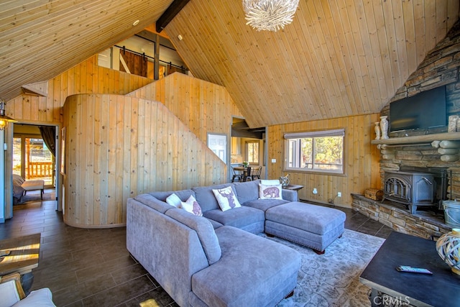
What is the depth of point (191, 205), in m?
2.87
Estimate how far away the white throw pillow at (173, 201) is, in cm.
283.0
